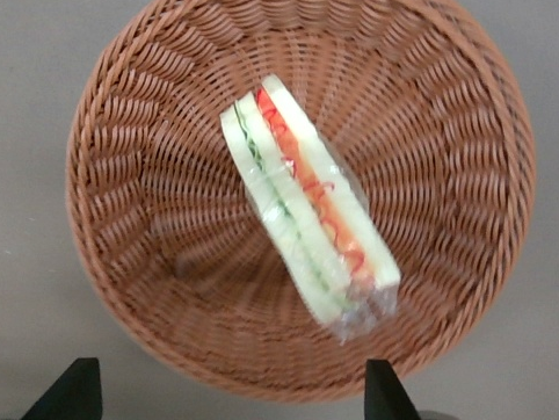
Q1. depth of the point at x=211, y=38
Give it in centimeters.
A1. 28.3

Q2. The point at x=45, y=84 is how far from the point at x=258, y=311 in centimeters?
A2. 22.7

Q3. What's the range from the camera to the point at x=8, y=94 in centimeters?
A3. 31.4

Q4. What's the distance between the point at x=261, y=241 and the point at x=8, y=94 in centimeters?
A4. 20.8

Q5. nearer the camera? the point at x=427, y=414 or the point at x=465, y=250
A5. point at x=465, y=250

Q6. Estimate how far from the lens the point at x=258, y=311 is. Give it in centimeters.
A6. 35.2

Q7. From the viewpoint of this shot, is the point at x=45, y=84 under 70 cm away? (yes/no)
A7. Yes.

Q8. What's the depth to the point at x=261, y=241 in centimeters?
A8. 33.1

